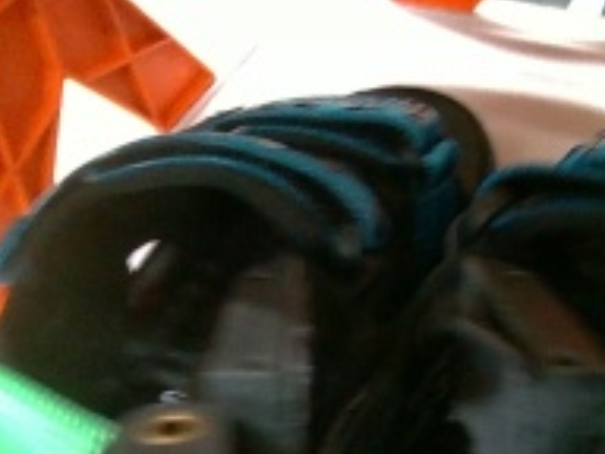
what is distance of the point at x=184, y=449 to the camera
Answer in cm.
6.3 cm
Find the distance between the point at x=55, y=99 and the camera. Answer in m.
0.196 m
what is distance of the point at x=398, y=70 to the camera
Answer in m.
0.288 m
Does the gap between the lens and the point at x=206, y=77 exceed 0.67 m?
no
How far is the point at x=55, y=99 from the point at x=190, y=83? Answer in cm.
7.5 cm
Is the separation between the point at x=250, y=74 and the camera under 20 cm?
no
